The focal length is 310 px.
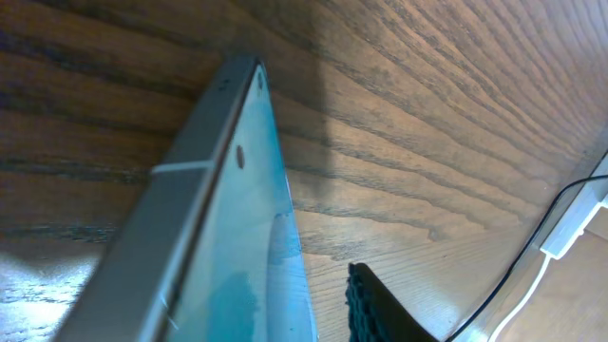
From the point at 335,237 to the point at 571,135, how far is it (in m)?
0.270

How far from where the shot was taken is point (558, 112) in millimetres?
220

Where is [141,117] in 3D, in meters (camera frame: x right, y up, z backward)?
(-0.035, 0.011, -0.064)

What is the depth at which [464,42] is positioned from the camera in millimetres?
117

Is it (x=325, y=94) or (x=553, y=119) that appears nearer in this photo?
(x=325, y=94)

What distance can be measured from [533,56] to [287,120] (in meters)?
0.147

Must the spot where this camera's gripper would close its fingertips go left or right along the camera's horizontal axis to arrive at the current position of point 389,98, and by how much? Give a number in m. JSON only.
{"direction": "right", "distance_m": 0.030}

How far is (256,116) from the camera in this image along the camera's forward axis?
0.071 meters

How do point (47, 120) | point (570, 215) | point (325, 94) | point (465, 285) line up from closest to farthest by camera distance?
1. point (47, 120)
2. point (325, 94)
3. point (465, 285)
4. point (570, 215)

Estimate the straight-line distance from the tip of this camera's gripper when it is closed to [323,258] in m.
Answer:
0.037

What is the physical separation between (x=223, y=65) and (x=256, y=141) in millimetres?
19

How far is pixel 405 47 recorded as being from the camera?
10.0 cm

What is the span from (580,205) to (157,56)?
1.874 feet

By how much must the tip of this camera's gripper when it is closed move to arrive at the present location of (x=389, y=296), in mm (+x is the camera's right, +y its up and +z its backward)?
(20, 5, 24)

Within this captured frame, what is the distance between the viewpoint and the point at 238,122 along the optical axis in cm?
6.3

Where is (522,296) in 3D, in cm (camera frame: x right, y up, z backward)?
(37.2, -21.6, -52.7)

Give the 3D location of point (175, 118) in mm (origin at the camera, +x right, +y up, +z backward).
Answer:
(-29, 12, -69)

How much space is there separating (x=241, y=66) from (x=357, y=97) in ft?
0.139

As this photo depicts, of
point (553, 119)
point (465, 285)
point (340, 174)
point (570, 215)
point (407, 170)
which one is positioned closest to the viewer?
point (340, 174)

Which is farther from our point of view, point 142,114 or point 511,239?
point 511,239

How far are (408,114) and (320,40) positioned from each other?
0.173 feet

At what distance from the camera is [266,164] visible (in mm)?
78

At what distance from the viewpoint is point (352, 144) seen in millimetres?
107

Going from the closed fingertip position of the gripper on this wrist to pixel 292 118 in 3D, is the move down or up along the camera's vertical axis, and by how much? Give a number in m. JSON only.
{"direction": "up", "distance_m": 0.049}

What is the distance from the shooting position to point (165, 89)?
6.5 centimetres

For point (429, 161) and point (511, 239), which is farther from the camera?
point (511, 239)

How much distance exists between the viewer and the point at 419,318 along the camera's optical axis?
0.880ft
